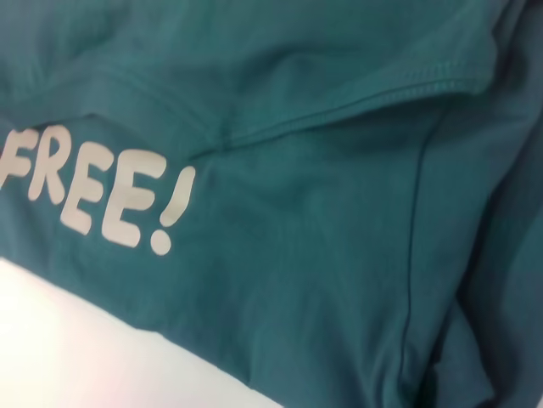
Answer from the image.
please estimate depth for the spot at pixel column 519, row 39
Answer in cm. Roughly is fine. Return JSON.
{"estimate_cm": 20}
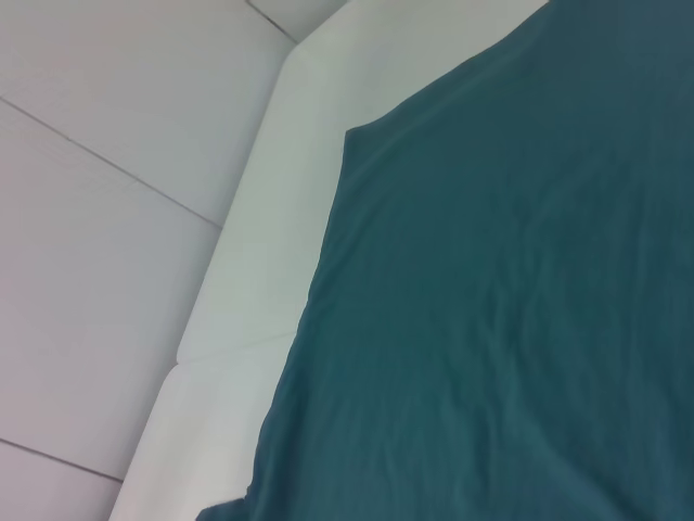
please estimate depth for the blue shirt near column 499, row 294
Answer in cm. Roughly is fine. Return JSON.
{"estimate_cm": 46}
